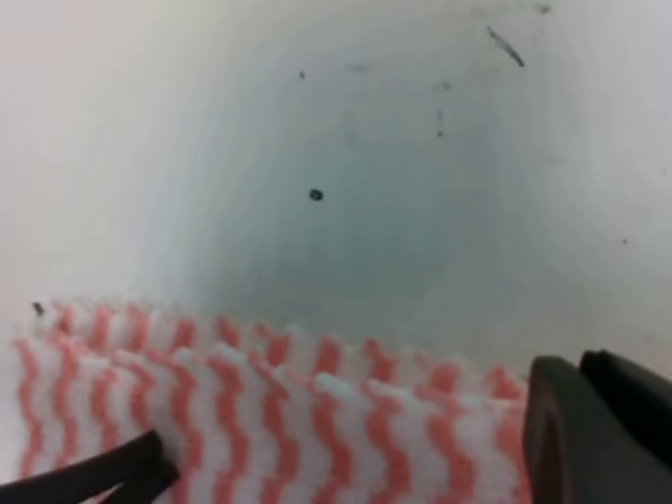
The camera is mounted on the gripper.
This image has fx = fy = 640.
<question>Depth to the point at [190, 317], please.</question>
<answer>Approx. 18.3 cm</answer>
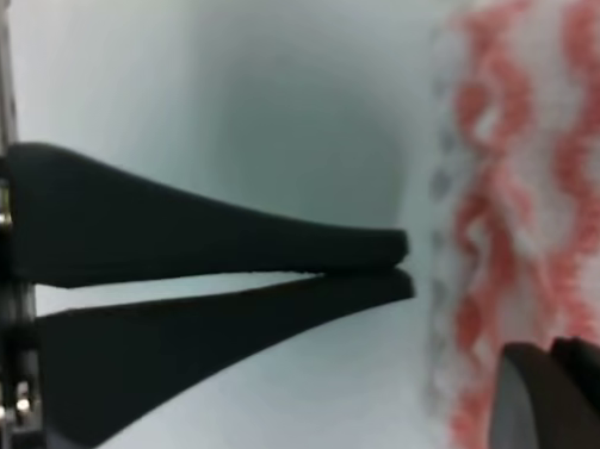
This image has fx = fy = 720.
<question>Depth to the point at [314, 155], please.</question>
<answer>Approx. 16.0 cm</answer>
